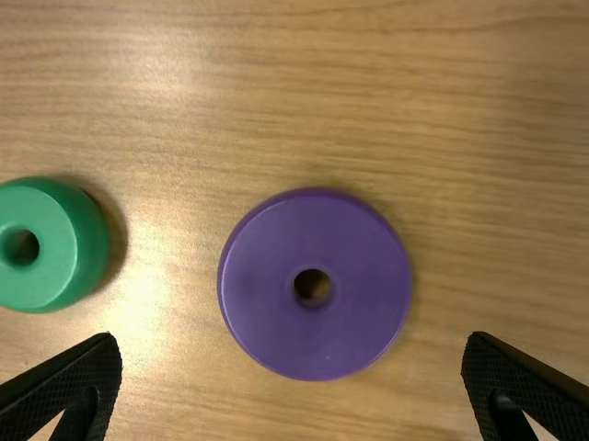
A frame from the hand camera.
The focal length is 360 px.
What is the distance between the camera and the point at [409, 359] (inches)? The range from the camera to the point at [409, 359] is 6.1 inches.
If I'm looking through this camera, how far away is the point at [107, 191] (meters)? The estimated depth of the point at [107, 191] from the camera is 0.159 meters.
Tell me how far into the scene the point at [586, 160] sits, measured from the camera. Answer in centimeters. The estimated depth of the point at [586, 160] from the camera is 14.5 centimeters.
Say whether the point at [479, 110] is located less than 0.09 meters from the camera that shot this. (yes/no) no
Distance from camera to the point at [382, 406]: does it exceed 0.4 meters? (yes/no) no
